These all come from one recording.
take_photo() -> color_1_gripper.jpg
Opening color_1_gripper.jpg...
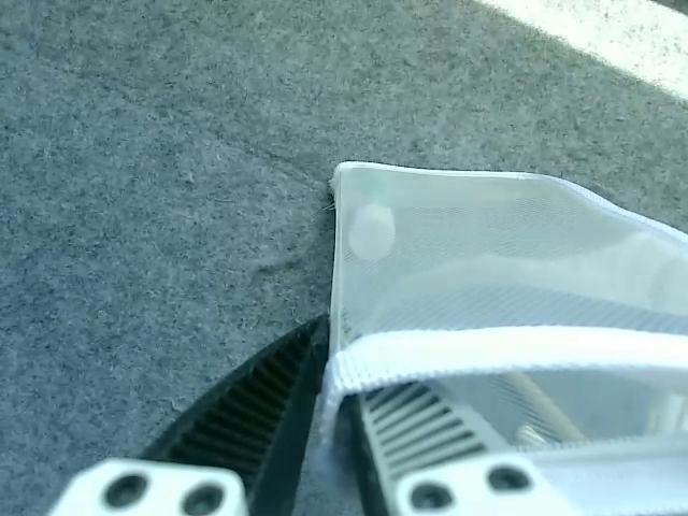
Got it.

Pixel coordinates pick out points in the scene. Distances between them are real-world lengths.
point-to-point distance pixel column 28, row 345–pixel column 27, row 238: 6cm
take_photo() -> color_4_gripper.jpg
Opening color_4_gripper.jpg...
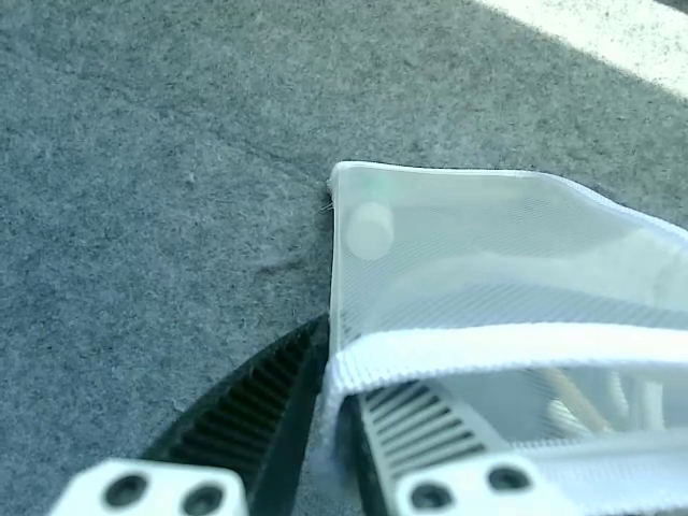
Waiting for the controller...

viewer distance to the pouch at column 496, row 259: 26cm
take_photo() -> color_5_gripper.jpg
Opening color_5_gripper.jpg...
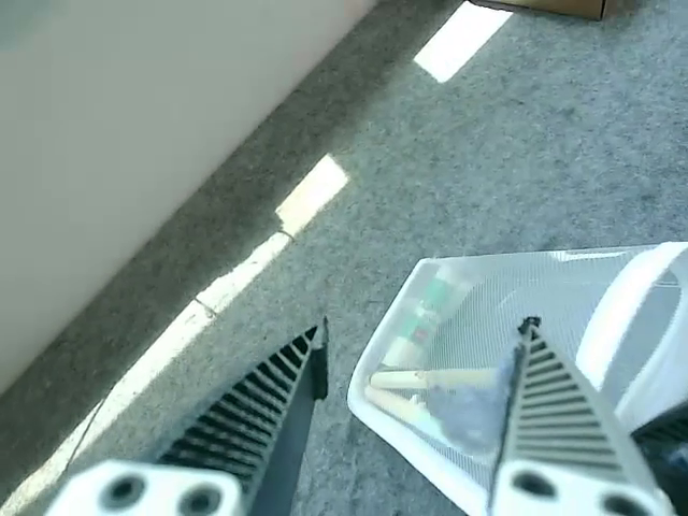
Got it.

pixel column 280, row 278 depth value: 43cm
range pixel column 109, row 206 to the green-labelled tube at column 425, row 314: 32cm
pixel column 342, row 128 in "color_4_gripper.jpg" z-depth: 30cm
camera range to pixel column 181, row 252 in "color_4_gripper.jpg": 29cm
